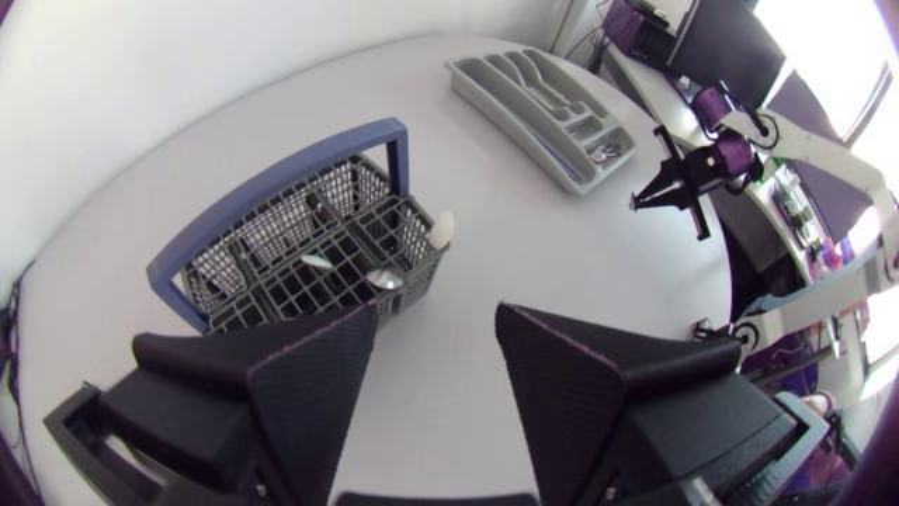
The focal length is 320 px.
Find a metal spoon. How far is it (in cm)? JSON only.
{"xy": [382, 276], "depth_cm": 24.7}
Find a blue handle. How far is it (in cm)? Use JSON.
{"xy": [332, 149], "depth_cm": 18.9}
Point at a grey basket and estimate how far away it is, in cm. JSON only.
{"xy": [342, 217], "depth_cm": 27.8}
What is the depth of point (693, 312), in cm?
41.9
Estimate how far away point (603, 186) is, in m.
0.529
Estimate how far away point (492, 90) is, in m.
0.601
